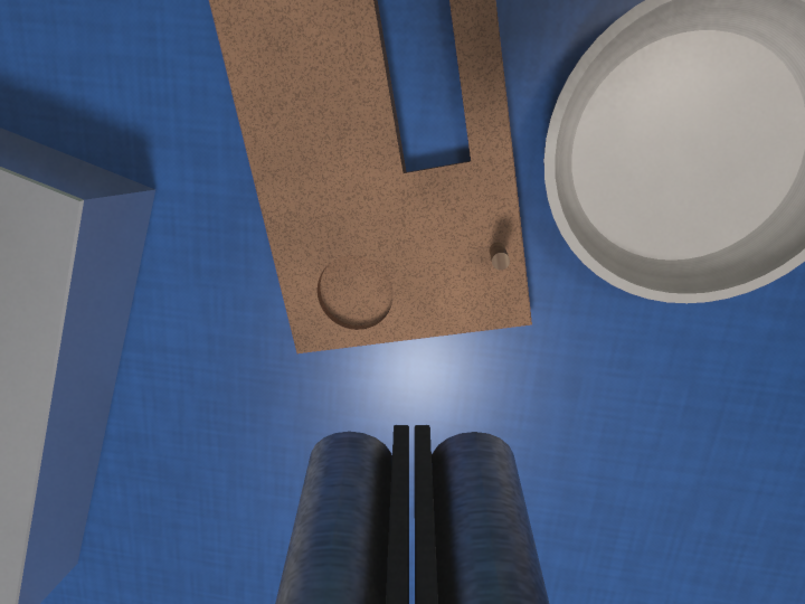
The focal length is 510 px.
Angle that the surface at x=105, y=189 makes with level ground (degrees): 90
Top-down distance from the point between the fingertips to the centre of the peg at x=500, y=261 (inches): 0.9
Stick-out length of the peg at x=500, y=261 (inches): 0.8
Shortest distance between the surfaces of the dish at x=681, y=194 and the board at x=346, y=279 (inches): 0.4
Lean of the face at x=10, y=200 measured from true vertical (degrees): 90
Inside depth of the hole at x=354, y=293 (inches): 0.2
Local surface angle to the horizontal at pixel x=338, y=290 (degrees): 0
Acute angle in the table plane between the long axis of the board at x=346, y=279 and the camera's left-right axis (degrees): 80
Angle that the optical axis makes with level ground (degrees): 72
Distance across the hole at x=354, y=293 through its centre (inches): 1.3
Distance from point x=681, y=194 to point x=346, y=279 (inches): 5.3
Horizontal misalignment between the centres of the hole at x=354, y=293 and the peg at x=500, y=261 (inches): 2.4
